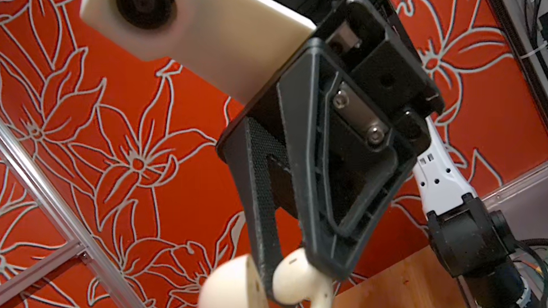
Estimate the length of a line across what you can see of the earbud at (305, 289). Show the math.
Real size ≈ 1.5 cm
Endpoints: (289, 305), (323, 274)
Size in pixels = sqrt((323 - 289)^2 + (305 - 274)^2) = 46 px
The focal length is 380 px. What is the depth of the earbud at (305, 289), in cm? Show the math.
Depth = focal length * real size / size in pixels = 380 * 1.5 / 46 = 12.4 cm
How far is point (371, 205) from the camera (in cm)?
14.7
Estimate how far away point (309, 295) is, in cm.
11.5
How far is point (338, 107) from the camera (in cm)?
15.0
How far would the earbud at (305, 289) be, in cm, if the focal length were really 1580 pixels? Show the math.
Depth = focal length * real size / size in pixels = 1580 * 1.5 / 46 = 51.5 cm
